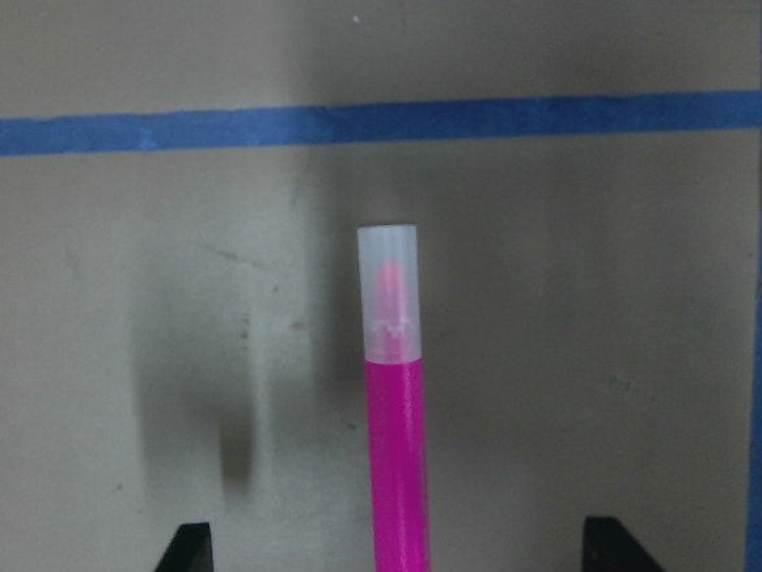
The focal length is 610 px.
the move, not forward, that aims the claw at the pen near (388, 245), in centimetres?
0 cm to the left, 8 cm up.
